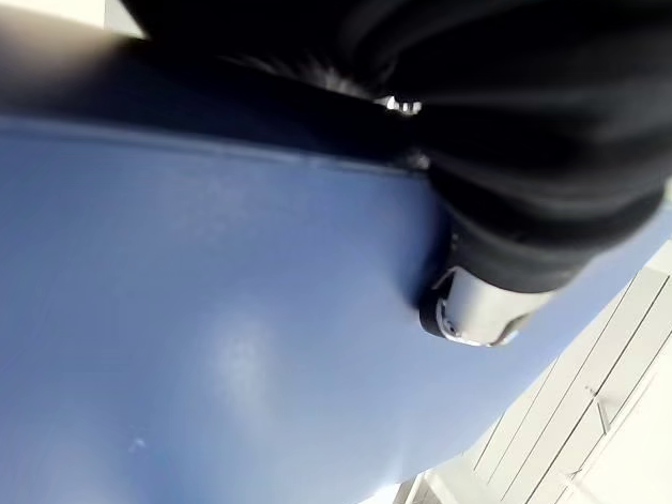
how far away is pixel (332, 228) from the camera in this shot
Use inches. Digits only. 2.7
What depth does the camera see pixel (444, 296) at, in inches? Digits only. 3.4
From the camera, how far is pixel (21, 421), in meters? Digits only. 0.067
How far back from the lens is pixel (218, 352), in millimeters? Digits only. 79
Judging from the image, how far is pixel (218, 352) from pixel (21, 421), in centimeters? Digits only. 4.0
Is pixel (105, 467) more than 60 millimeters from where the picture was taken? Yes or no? yes
